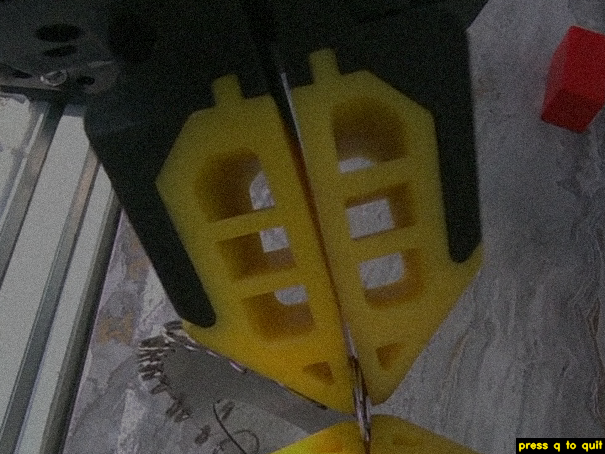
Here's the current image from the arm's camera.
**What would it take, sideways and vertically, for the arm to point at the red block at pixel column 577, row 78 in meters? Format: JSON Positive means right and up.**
{"right_m": 0.133, "up_m": 0.048}

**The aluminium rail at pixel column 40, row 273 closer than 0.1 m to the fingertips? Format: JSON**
{"answer": false}

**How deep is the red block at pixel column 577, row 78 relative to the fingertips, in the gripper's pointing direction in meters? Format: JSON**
{"answer_m": 0.244}

